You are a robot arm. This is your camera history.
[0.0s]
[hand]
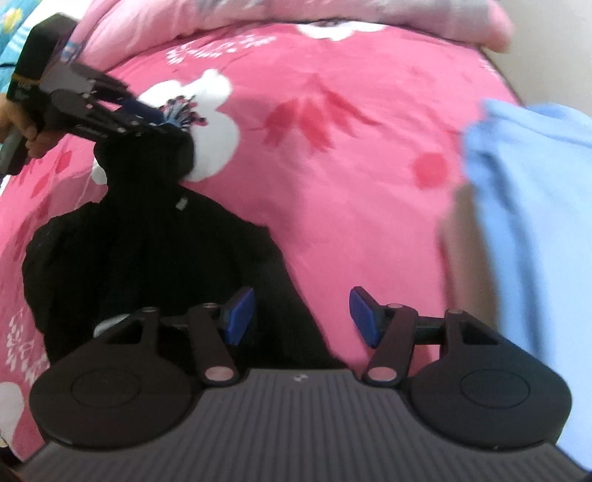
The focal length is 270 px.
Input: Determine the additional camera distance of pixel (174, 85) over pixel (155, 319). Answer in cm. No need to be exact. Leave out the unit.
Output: 28
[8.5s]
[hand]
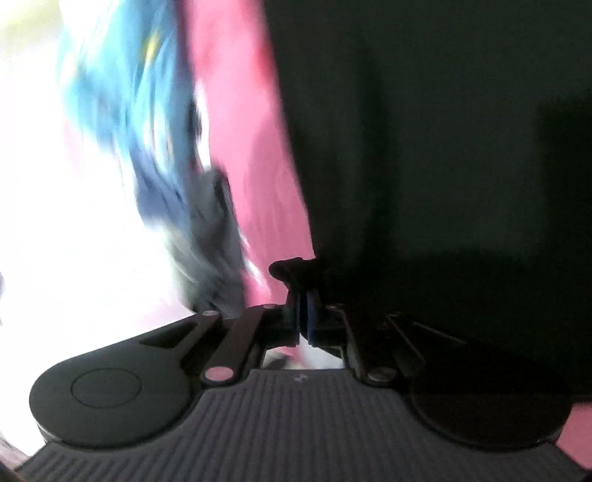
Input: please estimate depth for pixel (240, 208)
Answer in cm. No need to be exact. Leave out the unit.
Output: 38
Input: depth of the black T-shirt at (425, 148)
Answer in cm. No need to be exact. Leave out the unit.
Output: 12
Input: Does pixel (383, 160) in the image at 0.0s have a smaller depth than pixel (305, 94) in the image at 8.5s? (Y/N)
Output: N
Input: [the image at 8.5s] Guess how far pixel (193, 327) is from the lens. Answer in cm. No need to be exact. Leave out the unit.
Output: 8
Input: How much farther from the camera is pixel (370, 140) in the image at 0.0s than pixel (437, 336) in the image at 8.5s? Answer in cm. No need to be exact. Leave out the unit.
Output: 22
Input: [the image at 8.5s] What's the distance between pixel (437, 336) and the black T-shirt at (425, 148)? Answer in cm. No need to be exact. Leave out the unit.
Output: 9
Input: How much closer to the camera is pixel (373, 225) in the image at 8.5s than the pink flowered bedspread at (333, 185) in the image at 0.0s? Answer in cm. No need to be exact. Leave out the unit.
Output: 10
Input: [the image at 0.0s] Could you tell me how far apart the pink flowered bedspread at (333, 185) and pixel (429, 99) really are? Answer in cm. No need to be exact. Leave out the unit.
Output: 20
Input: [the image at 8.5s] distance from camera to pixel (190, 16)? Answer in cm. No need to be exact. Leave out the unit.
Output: 31
